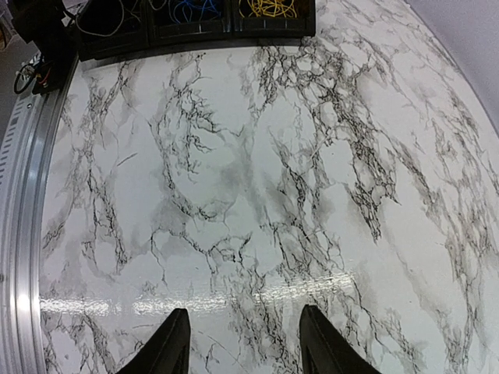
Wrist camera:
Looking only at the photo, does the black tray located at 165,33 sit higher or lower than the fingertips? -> higher
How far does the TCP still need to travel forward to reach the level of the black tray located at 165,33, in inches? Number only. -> 13.1
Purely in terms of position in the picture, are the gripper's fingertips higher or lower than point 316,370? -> higher
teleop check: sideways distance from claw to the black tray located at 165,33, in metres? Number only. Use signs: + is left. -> 0.110
